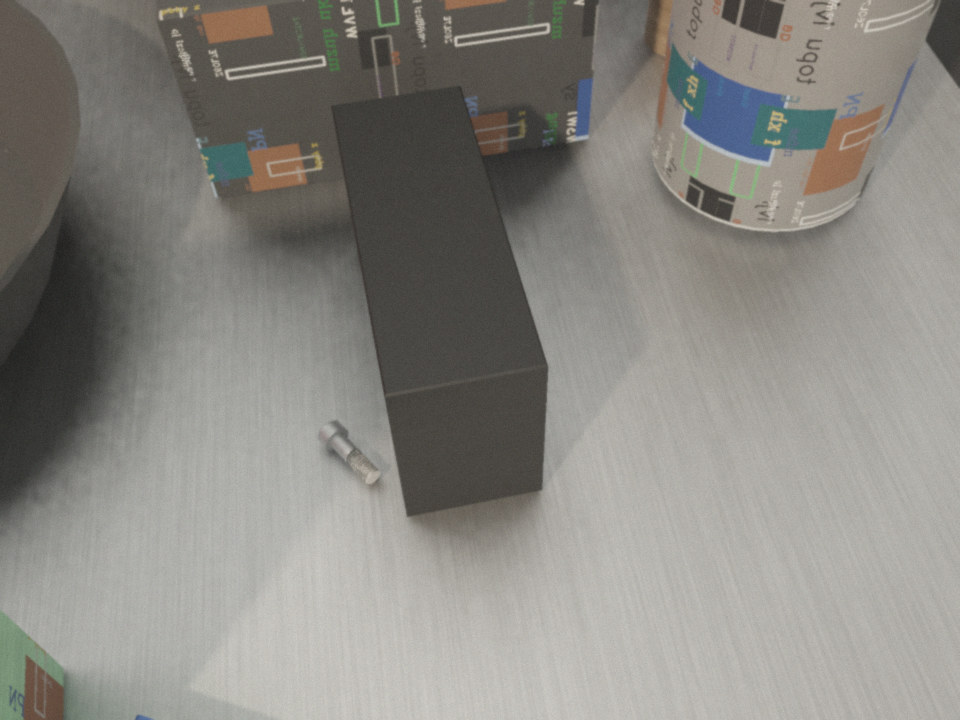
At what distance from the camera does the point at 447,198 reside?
0.25 meters

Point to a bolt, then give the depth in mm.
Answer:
(347, 450), 267 mm

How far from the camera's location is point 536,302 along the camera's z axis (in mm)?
305

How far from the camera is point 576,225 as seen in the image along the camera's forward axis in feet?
1.06

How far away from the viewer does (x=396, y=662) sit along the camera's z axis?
23.8 cm

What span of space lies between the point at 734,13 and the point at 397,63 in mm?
105

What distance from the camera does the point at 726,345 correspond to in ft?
0.96

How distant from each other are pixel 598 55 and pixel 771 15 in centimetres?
12.9

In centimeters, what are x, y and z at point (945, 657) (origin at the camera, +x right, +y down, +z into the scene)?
(11.2, 7.2, 23.5)

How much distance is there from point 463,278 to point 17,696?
135 millimetres

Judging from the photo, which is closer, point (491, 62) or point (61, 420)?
point (61, 420)

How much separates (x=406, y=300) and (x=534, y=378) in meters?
0.04

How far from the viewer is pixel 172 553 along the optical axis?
0.844ft

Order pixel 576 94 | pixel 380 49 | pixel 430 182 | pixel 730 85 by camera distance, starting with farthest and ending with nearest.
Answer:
pixel 576 94, pixel 380 49, pixel 730 85, pixel 430 182

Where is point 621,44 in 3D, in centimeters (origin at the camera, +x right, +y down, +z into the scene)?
(5.6, -12.4, 38.2)

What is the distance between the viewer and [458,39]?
0.30 m

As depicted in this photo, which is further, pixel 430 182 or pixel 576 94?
pixel 576 94

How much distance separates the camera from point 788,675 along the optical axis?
0.23 m
